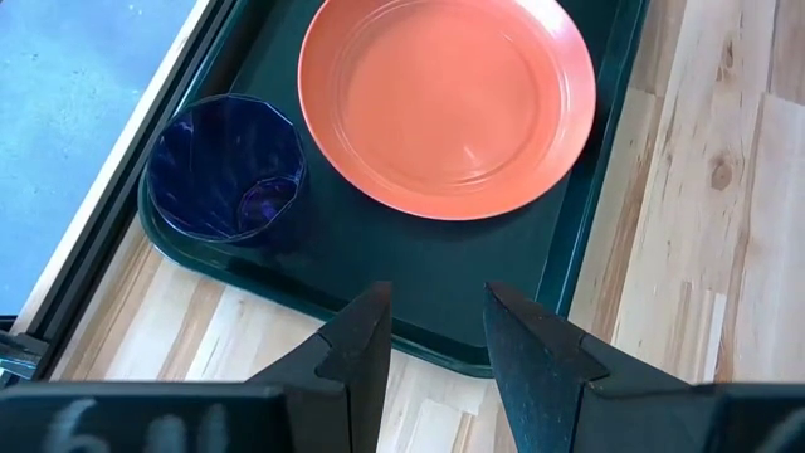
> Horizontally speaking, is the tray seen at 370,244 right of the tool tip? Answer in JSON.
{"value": false}
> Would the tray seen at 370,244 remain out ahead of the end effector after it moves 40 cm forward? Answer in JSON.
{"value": false}
